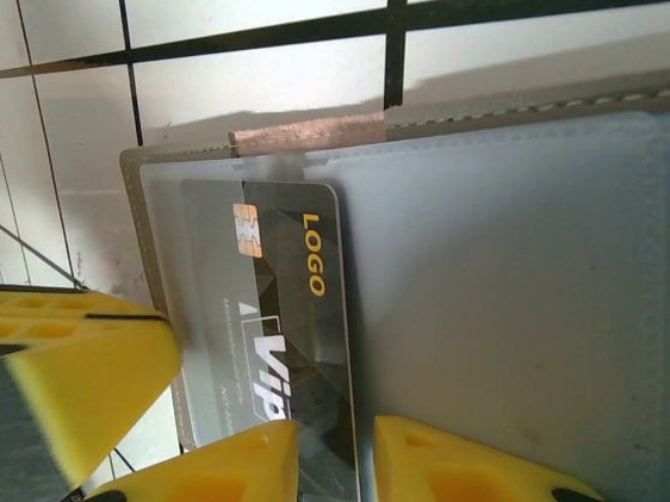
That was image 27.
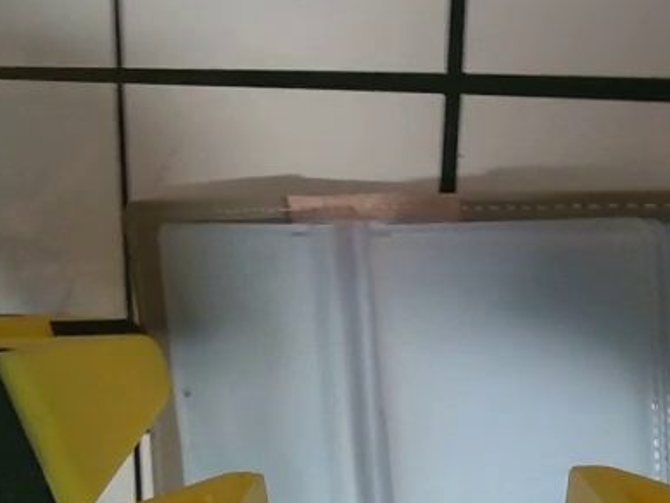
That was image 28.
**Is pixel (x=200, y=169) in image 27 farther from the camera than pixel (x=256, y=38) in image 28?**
no

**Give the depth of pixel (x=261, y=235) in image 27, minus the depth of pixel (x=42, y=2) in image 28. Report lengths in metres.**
-0.102 metres

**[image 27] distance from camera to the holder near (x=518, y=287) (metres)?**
0.065 metres

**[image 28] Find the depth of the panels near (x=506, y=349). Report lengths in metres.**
0.120 metres

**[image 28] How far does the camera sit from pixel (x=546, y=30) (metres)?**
0.116 metres

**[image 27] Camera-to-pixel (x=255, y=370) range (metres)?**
0.113 metres

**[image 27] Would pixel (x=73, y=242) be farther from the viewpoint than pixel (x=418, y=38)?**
yes

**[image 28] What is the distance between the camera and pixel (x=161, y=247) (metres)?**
0.180 metres

